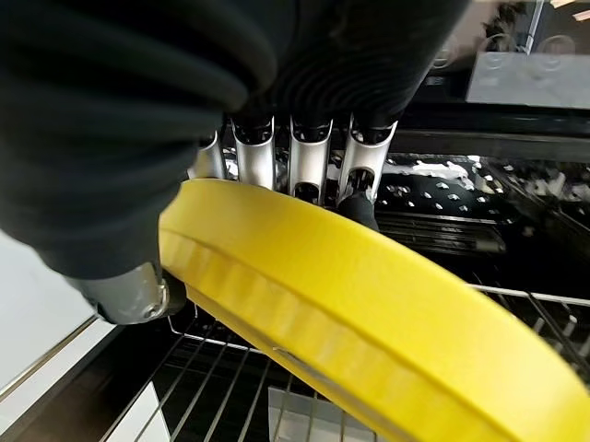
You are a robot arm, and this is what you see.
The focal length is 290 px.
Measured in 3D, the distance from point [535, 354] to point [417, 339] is 3.3 centimeters.
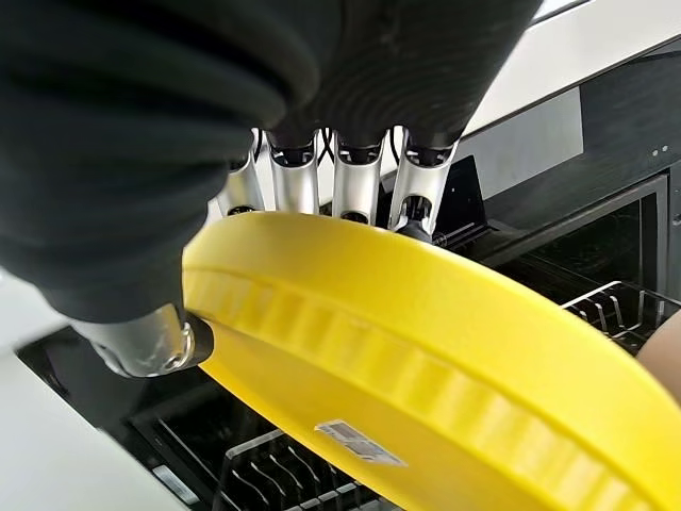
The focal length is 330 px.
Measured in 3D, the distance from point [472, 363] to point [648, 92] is 35.3 centimeters.
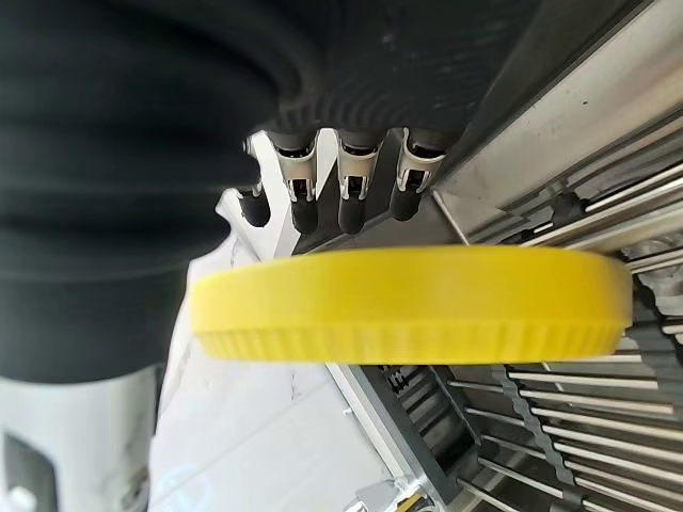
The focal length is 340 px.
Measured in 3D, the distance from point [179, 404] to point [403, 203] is 43.1 centimeters.
